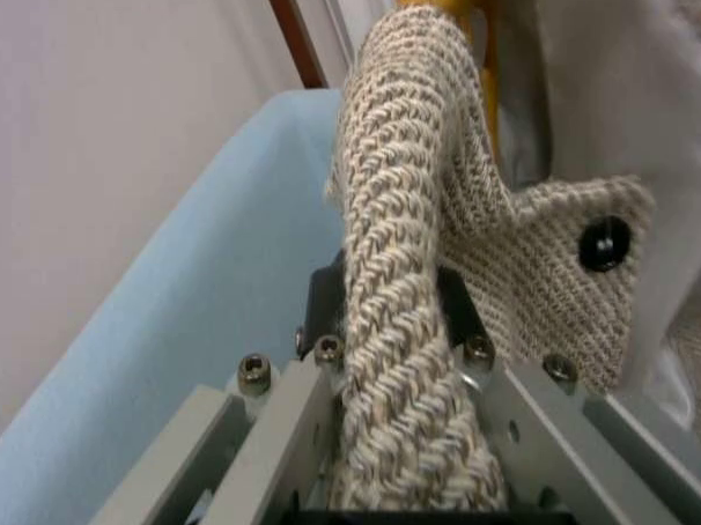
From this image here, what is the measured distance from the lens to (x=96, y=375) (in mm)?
386

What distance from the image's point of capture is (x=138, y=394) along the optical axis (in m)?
0.399

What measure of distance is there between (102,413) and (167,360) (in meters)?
0.074

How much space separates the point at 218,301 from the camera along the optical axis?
19.09 inches

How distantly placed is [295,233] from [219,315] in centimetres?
17.5

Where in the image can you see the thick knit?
[408, 334]

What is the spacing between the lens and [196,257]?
1.574ft

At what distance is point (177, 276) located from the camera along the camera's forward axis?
46.0cm

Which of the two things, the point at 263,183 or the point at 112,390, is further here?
the point at 263,183

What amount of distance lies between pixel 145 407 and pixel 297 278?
26.6 cm

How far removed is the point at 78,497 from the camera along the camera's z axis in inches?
13.63

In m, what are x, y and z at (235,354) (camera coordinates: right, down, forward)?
(-0.154, 0.093, 0.498)

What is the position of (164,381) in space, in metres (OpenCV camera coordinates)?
(-0.212, 0.102, 0.421)

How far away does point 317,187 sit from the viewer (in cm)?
66.9

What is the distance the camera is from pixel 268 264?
56.0cm

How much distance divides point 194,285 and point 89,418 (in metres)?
0.154

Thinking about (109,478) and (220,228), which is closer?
(109,478)
